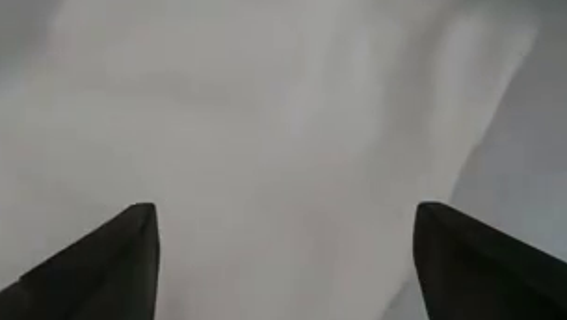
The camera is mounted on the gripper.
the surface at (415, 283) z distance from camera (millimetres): 185
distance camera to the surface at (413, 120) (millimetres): 220
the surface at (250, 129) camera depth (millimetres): 198
